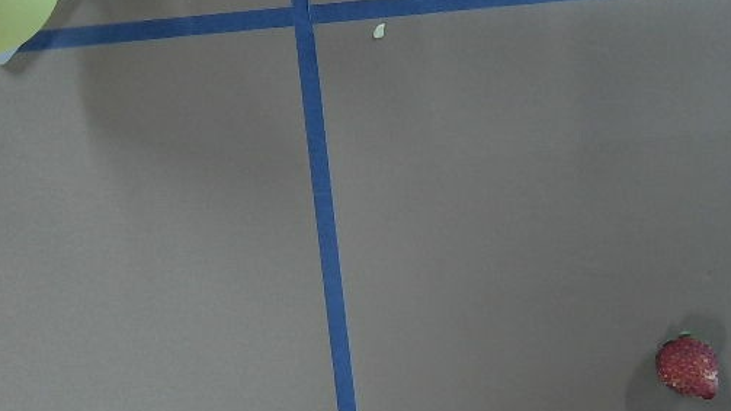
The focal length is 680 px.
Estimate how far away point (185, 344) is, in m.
0.359
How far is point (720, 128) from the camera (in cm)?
36.6
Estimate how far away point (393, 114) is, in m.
0.357
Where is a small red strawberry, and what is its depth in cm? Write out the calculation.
Position in the image: (686, 363)
Endpoints: (676, 391), (703, 343)
Span in the image = √((703 − 676)² + (391 − 343)²) = 55 px
Actual span ≈ 2.9 cm
Distance from the camera = focal length × actual span / span in the image = 680 × 2.9 / 55 = 35.9 cm
